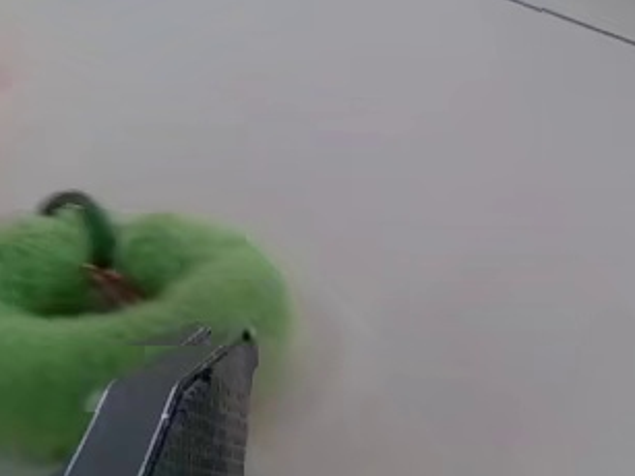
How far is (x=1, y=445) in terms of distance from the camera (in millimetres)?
147

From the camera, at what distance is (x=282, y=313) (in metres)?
0.161

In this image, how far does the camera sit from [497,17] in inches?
11.18

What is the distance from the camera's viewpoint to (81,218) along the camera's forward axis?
6.82 inches

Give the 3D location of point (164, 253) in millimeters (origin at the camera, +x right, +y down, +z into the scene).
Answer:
(-30, 3, 168)

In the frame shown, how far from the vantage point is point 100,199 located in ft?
0.651

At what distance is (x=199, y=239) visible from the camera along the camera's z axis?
0.168 m

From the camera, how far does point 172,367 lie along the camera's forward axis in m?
0.084

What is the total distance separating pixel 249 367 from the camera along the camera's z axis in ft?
0.337

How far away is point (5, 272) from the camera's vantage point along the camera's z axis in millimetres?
161
